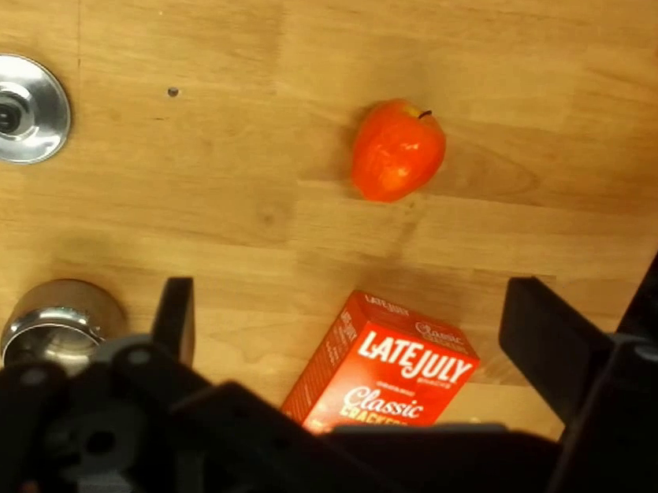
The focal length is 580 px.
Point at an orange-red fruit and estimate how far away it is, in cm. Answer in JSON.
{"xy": [398, 151], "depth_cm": 46.5}
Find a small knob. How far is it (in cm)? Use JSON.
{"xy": [4, 116], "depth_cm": 47.2}
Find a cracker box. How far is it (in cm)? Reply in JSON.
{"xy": [388, 365], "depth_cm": 57.5}
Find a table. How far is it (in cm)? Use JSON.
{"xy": [216, 208], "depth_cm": 55.3}
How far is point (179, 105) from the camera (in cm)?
50.5
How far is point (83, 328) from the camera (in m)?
0.519
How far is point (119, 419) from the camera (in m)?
0.110
